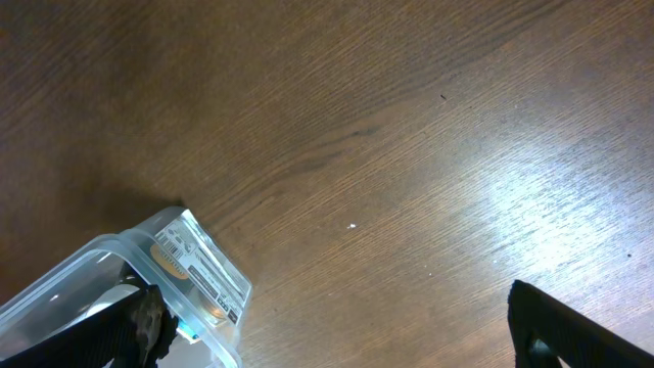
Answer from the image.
How far into the scene is pixel (145, 248), counting from the camera? Tell me briefly.
Answer: The distance between the lens and pixel (145, 248) is 0.215 m.
what's the real distance pixel (145, 248) to pixel (195, 282)
Tell me briefly.
Answer: Pixel (145, 248) and pixel (195, 282) sit about 0.044 m from each other.
Find the depth of pixel (18, 125). Tell me briefly.
Answer: The image puts pixel (18, 125) at a depth of 0.281 m.
From this vantage point, how far off is pixel (195, 282)? Tell me briefly.
Answer: The depth at pixel (195, 282) is 0.238 m.
